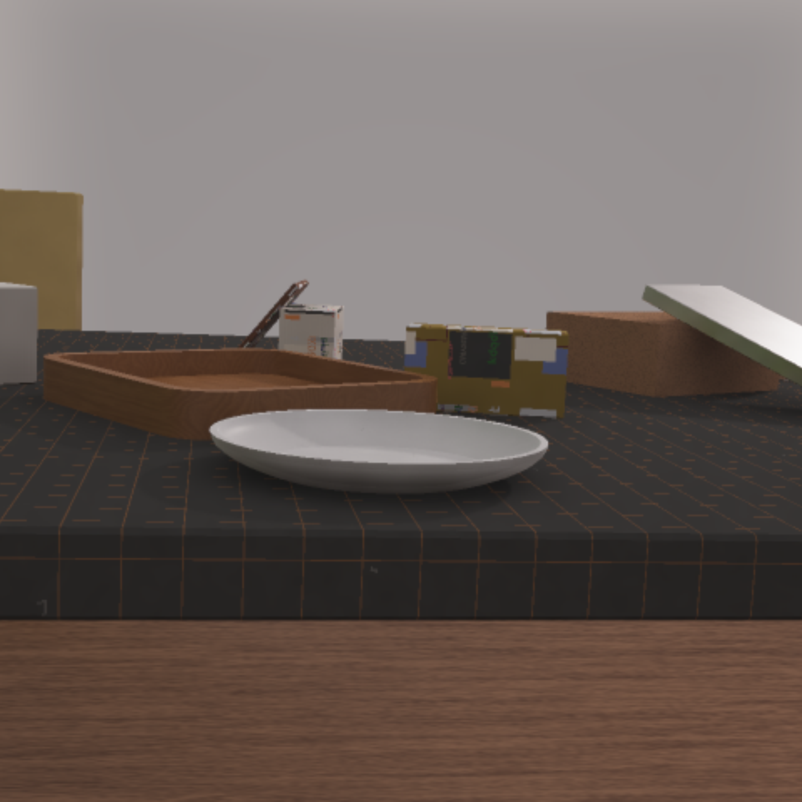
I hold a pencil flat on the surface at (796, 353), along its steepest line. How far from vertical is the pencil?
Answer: 73°
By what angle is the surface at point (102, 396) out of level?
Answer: 90°
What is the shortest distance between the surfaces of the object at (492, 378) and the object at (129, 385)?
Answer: 0.3 cm
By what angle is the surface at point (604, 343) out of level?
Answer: 90°
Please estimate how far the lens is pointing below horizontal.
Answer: 7°
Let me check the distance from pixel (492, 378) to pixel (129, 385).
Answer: 19.6 cm
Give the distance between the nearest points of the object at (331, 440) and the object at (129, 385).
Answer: 2.1 cm
